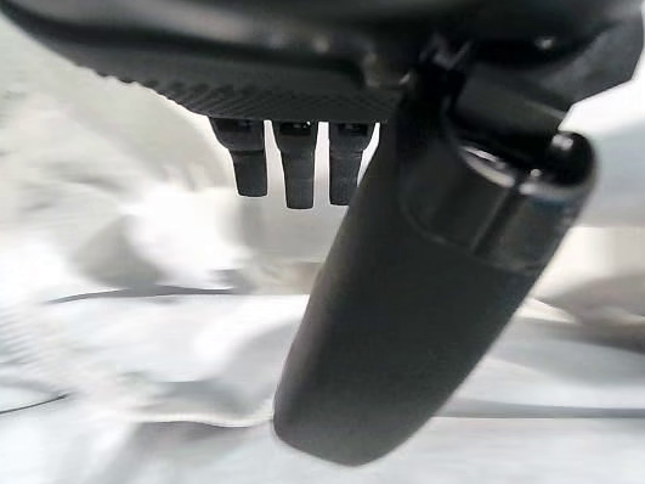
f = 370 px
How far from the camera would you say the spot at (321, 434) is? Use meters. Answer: Roughly 0.105 m from the viewpoint.
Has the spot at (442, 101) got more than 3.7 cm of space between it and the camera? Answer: yes
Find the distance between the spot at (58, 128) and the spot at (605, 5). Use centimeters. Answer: It's about 25.3 cm.
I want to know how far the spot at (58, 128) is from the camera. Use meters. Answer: The camera is 0.213 m from the spot at (58, 128).
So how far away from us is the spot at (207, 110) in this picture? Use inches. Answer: Maybe 2.8 in.
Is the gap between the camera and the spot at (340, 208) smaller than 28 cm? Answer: yes
